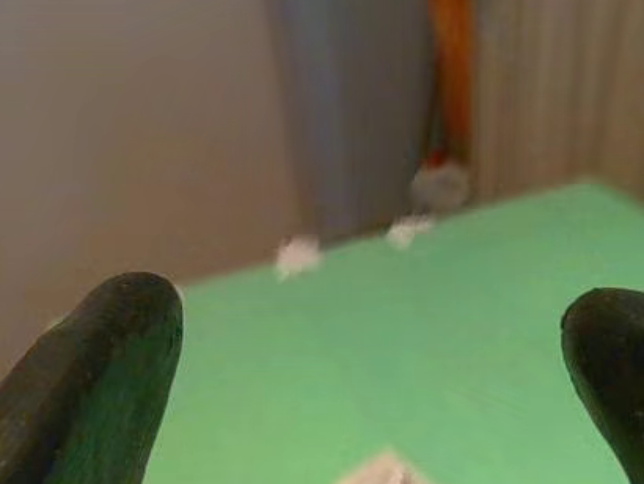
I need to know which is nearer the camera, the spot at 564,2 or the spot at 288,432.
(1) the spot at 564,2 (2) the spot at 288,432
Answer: 2
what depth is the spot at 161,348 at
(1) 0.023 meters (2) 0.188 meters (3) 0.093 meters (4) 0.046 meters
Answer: 3
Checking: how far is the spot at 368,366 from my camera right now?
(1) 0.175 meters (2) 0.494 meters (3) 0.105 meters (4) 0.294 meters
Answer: 2
